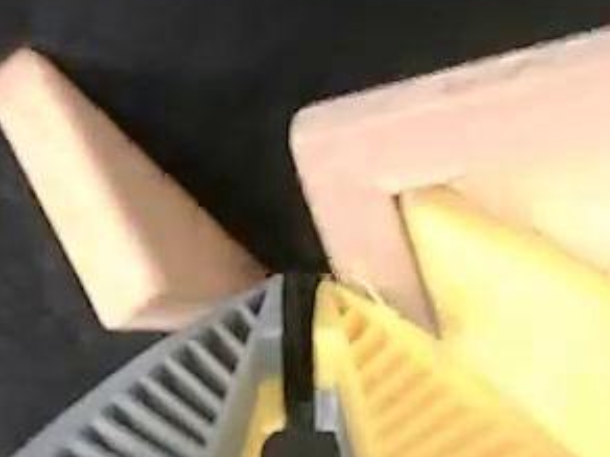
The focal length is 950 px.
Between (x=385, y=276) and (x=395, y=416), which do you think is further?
(x=385, y=276)

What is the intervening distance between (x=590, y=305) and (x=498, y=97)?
0.031 m

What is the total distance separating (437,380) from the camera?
0.107m

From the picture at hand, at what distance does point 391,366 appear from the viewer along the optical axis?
0.110 meters

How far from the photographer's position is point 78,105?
4.50 inches

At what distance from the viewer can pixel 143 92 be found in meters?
0.115

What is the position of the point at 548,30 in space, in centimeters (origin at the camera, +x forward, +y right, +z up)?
(10.9, 2.8, 2.3)

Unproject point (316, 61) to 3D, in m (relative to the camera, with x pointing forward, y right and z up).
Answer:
(0.112, 0.001, 0.020)

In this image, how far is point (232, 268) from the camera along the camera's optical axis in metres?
0.128

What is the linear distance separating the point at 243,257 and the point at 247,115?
23 mm

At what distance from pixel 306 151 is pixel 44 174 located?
3.2 cm

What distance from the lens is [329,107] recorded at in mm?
115

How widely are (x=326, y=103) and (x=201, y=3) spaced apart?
19 millimetres

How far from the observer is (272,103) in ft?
0.377

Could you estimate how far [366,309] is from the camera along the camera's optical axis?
0.120 m

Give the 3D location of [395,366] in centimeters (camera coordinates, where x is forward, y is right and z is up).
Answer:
(11.0, 1.0, -1.6)

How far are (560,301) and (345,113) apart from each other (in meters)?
0.037

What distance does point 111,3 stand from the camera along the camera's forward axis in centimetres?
10.8

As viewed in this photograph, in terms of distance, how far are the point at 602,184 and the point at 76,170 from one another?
6.5 centimetres
